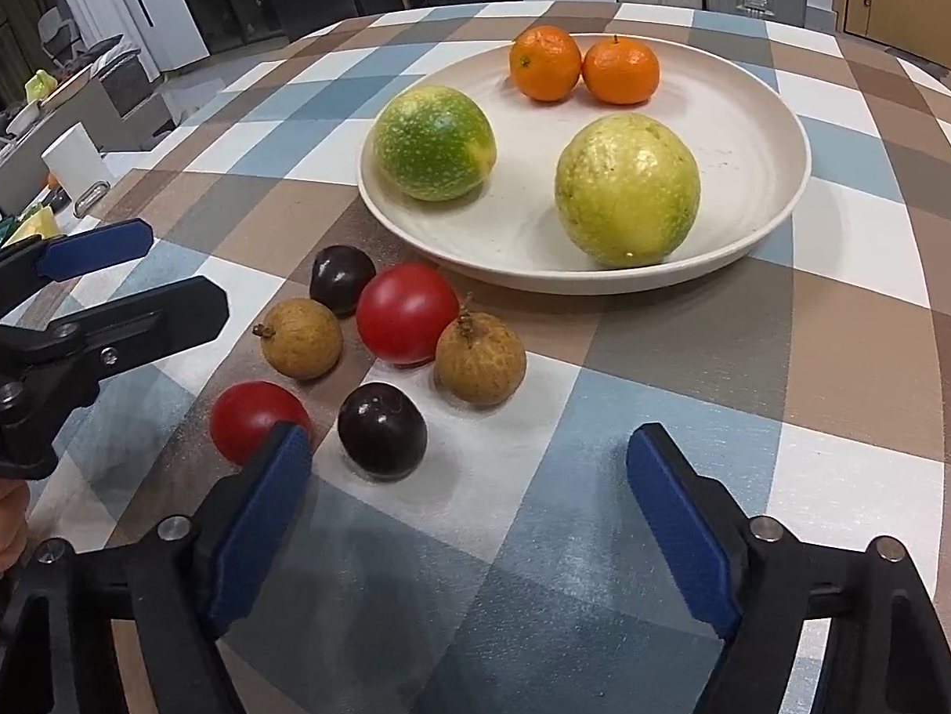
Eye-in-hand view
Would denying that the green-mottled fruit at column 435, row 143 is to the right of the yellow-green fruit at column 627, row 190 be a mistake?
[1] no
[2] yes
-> 1
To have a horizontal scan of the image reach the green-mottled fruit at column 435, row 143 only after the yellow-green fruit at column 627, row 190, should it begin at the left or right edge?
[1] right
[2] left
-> 1
